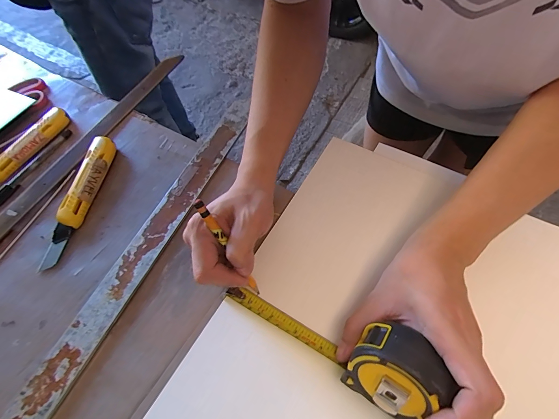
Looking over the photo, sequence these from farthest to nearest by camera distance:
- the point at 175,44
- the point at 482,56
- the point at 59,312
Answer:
the point at 175,44 → the point at 59,312 → the point at 482,56

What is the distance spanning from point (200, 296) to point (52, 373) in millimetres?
142

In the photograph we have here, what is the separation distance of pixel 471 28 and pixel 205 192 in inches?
11.69

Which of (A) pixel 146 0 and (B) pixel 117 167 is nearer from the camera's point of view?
(B) pixel 117 167

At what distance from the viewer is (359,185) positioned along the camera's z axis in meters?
0.359

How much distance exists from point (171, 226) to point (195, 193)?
0.049 metres

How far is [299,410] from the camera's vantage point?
24.7 cm

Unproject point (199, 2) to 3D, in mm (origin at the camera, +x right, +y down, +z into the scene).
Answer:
(-555, -1430, 2119)

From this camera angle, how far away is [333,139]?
1.255 ft

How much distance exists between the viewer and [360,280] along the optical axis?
0.979 feet

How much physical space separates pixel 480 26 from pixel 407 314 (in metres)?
0.217

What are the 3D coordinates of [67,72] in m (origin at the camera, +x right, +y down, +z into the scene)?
(-1.309, -0.849, 1.893)

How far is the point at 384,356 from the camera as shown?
20.5 centimetres

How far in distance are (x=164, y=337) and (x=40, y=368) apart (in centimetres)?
11.1

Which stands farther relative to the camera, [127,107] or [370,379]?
[127,107]

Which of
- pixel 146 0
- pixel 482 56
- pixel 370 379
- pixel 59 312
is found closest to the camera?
pixel 370 379

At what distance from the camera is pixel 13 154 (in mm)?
406

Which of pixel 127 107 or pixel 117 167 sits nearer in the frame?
pixel 117 167

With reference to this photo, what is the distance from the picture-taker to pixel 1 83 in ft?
1.766

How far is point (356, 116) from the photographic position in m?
1.476

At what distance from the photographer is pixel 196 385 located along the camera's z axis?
25.9 centimetres

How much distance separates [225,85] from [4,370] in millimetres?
1628

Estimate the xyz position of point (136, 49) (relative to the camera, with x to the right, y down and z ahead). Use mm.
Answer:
(-382, -429, 818)
